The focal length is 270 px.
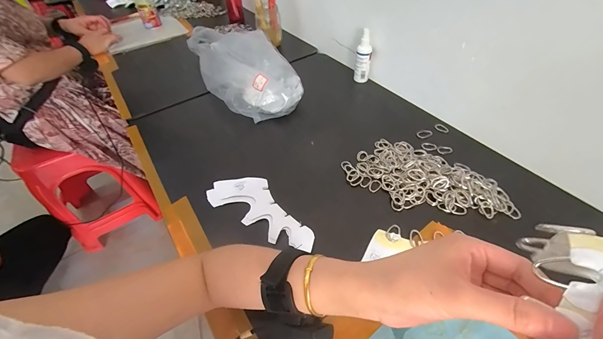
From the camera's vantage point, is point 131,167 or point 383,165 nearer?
point 383,165

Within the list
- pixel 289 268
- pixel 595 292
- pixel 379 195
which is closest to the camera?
pixel 595 292

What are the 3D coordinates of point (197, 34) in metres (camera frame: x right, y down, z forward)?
(-0.296, -0.384, 0.757)

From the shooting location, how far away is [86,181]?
1.32 meters

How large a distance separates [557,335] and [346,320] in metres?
0.23

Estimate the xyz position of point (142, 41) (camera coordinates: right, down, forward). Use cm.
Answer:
(-53.1, -43.0, 89.1)

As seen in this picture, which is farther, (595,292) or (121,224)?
(121,224)

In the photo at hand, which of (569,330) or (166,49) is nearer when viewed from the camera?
(569,330)

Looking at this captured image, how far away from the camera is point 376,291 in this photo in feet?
0.64

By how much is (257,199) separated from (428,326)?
12.25 inches

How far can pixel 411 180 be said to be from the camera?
0.47 m

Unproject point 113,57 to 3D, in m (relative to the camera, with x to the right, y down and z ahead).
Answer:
(-0.590, -0.351, 0.835)

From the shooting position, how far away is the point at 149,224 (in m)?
1.25

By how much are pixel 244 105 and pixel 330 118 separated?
27.0 centimetres

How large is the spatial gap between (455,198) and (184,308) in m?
0.43

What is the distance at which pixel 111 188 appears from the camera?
4.423 feet

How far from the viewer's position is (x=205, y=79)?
66.7cm

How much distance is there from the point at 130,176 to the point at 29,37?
0.52 meters

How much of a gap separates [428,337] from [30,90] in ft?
3.68

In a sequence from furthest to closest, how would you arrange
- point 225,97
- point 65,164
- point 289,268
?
point 65,164 > point 225,97 > point 289,268

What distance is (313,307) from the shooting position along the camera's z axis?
0.24 m

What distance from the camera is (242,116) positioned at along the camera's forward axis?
0.61 metres

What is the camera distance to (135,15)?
0.99m
